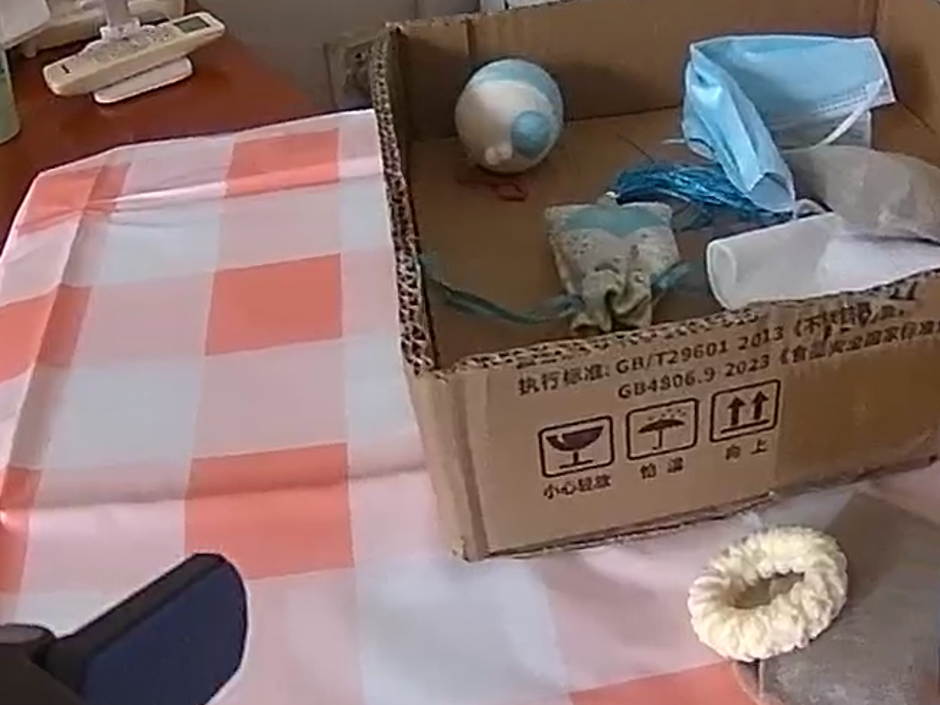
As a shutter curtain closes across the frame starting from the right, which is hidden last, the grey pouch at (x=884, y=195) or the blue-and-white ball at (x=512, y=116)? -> the blue-and-white ball
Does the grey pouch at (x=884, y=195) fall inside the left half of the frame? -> no
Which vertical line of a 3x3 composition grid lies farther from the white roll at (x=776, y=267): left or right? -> left
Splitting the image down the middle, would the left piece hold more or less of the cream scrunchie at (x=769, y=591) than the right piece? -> less
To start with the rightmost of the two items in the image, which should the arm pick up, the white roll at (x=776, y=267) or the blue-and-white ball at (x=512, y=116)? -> the white roll
